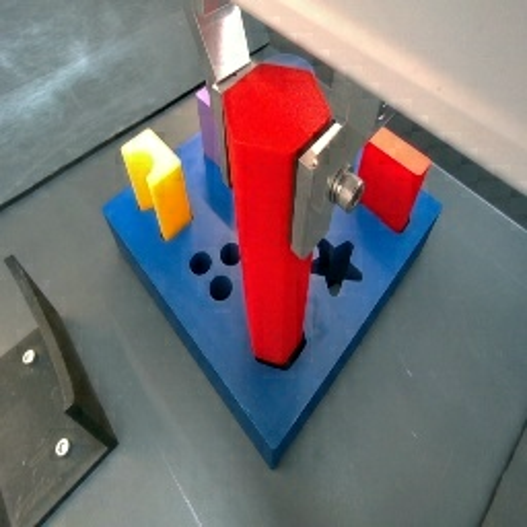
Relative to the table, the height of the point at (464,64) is 23.6 cm.
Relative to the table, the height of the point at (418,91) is 22.9 cm.
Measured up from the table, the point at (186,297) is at 4.9 cm.
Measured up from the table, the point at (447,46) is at 23.7 cm.
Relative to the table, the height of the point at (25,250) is 0.0 cm.
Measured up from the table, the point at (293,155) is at 19.7 cm.
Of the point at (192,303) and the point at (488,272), the point at (488,272) is lower.
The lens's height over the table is 26.9 cm.
